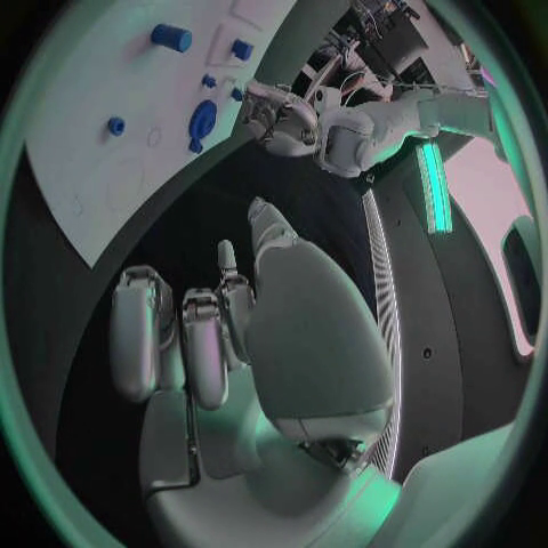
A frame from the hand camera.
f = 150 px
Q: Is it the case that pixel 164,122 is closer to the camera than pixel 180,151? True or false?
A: true
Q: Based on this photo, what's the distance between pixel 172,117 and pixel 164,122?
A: 15 millimeters
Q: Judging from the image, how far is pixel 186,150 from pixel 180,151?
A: 18 millimeters
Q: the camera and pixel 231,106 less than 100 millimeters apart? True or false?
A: false
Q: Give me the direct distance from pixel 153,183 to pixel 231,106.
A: 214 millimeters
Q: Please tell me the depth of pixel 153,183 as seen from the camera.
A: 195 millimeters
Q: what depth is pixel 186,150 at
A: 229 millimeters
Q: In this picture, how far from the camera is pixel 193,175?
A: 327 millimeters
